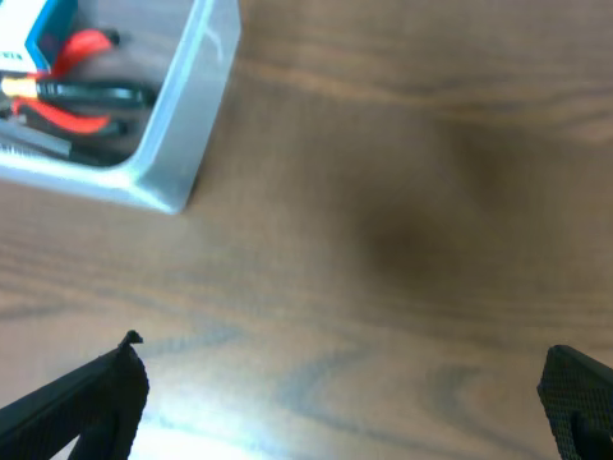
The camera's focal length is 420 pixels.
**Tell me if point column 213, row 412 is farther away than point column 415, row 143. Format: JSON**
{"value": false}

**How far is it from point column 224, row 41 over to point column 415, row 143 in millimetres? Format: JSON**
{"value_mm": 159}

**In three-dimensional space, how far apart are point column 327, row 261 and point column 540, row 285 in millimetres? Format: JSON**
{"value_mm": 151}

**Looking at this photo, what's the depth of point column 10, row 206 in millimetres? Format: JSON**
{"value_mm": 303}

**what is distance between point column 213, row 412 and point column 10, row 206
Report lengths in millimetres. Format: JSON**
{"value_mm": 200}

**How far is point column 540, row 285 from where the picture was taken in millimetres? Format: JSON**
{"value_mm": 278}

